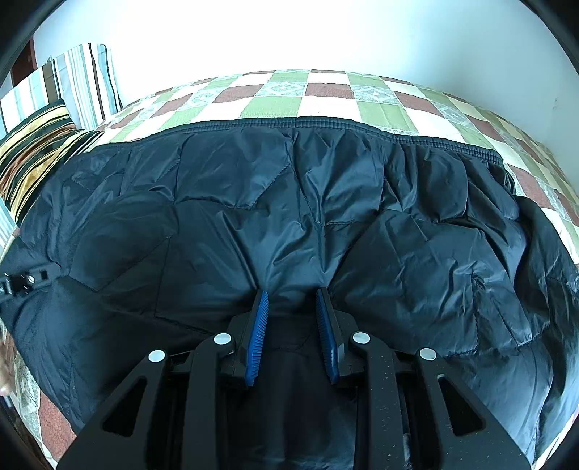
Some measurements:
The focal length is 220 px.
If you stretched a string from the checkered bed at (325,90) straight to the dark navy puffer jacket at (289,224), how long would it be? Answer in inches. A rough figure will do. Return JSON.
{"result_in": 16}
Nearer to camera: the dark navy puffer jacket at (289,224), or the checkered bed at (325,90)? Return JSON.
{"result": "dark navy puffer jacket"}
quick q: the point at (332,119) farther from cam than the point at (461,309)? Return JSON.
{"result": true}
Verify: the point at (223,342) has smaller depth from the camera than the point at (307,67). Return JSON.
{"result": true}
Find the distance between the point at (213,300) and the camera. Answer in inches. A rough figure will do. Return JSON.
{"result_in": 5}
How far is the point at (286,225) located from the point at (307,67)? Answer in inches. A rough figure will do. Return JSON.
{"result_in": 27}
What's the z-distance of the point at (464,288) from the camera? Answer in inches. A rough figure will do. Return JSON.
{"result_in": 4}
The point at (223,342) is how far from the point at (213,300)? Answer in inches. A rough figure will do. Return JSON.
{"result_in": 2}
